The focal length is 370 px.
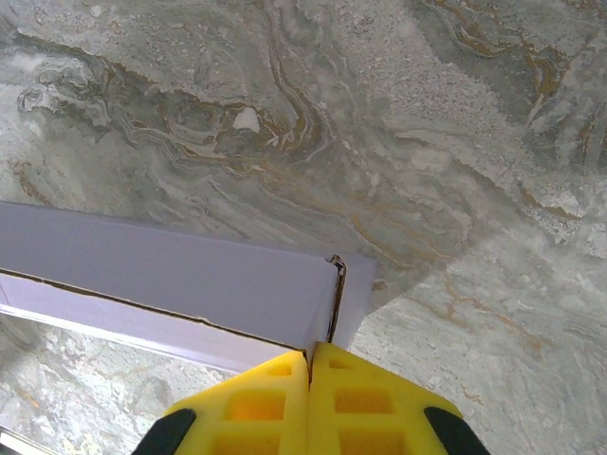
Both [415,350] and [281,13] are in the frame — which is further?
[281,13]

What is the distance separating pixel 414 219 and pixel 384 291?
2.01 inches

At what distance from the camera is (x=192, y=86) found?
0.946 ft

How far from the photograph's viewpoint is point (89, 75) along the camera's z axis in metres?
0.314

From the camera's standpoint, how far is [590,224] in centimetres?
21.6

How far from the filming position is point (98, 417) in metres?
0.288

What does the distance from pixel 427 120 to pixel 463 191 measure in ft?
0.170

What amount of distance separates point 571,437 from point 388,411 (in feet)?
0.708

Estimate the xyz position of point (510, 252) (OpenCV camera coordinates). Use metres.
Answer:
(0.126, 0.015, 0.225)

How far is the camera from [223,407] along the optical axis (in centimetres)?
6.6

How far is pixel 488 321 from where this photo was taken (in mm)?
225

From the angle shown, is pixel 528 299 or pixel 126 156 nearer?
pixel 528 299

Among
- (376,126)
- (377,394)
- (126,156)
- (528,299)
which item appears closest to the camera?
(377,394)

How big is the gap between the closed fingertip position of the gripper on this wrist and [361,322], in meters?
0.153

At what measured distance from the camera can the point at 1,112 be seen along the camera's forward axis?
13.19 inches

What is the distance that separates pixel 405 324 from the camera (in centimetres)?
23.7

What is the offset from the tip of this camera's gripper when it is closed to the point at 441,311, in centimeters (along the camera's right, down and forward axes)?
(8.5, 1.7, 13.9)

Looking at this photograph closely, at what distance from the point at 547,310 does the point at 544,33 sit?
0.562 feet

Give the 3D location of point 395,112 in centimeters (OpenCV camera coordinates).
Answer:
(6.1, -7.8, 24.9)

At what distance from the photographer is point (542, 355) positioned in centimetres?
21.7

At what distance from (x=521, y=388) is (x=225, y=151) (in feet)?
0.820

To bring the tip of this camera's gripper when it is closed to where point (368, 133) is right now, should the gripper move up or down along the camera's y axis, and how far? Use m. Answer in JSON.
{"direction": "up", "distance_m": 0.100}

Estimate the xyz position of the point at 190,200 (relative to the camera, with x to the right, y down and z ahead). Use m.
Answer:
(-0.087, -0.021, 0.282)

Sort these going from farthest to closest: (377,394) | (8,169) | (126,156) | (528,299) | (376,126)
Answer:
(8,169), (126,156), (376,126), (528,299), (377,394)

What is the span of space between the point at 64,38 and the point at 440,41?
31.6 centimetres

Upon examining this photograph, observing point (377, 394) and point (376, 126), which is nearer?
point (377, 394)

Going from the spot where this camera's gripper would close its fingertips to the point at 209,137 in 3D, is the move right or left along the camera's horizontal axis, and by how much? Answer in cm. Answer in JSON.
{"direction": "left", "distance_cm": 7.4}
